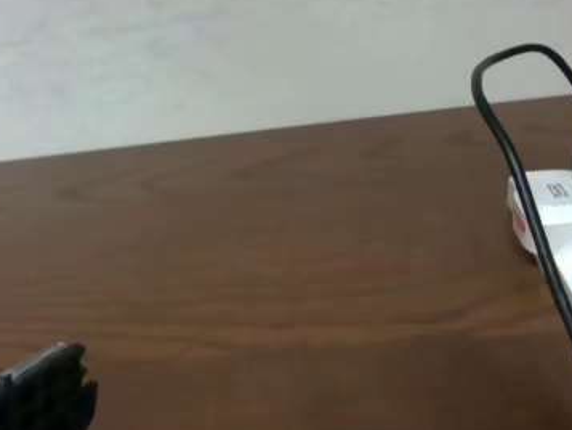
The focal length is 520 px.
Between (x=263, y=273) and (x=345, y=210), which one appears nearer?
(x=263, y=273)

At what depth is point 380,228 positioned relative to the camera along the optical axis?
41.6cm

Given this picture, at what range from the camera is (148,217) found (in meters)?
0.503

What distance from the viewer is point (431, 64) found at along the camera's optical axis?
568 millimetres

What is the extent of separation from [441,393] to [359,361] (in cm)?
5.1

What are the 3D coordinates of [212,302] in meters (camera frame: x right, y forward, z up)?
(-0.052, 0.382, -0.062)

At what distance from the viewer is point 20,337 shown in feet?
1.288

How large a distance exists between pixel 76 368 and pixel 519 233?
330 mm

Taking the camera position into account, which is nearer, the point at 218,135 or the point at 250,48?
the point at 250,48

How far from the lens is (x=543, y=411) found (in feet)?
0.842

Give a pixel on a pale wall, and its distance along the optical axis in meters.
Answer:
(221, 8), 0.560 meters

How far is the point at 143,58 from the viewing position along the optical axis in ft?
1.967

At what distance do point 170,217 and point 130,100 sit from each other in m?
0.208

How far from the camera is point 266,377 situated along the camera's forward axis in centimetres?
31.5

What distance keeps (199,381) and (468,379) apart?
0.520ft

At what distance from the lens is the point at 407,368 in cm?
29.8

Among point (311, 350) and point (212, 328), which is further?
point (212, 328)

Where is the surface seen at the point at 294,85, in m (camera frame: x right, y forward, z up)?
(0.010, 0.599, 0.149)
